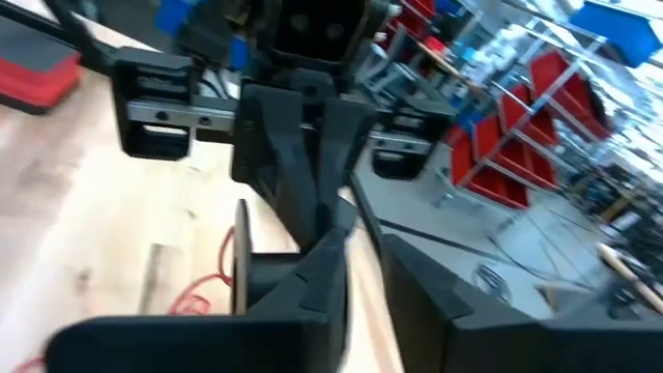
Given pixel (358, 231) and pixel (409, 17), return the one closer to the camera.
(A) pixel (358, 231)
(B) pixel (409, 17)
A

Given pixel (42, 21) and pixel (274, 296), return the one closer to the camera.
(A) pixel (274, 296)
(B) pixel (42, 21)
A

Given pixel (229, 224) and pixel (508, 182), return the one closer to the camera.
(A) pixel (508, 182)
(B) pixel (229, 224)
B

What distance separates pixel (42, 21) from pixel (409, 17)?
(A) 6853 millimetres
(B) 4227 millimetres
B

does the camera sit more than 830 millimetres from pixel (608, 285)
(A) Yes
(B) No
A

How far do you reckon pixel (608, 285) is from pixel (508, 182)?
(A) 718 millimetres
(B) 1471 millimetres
B

